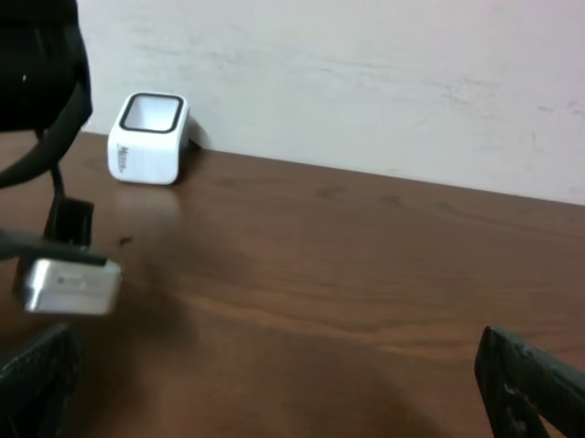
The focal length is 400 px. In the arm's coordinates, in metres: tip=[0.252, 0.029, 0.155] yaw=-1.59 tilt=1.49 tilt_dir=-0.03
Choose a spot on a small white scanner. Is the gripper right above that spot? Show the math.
Small white scanner: at (146, 138)
Going straight down, the gripper lands: below the image
Error right in the image ≈ -0.151 m
Error up in the image ≈ 0.401 m
Image right, in the arm's axes = (cos(yaw), sin(yaw)) = (cos(-1.59), sin(-1.59)) = (-0.019, -1.000)
Image up, in the arm's axes = (-sin(yaw), cos(yaw)) = (1.000, -0.019)
Move = error right * image right + error up * image up = -0.151 * (-0.019, -1.000) + 0.401 * (1.000, -0.019) = (0.404, 0.143) m
New position = tip + move = (0.252, 0.029) + (0.404, 0.143) = (0.656, 0.172) m
Distance to move = sqrt(0.404^2 + 0.143^2) = 0.429 m
Lined up (within 0.02 m)? 0.429 >= 0.02, so no
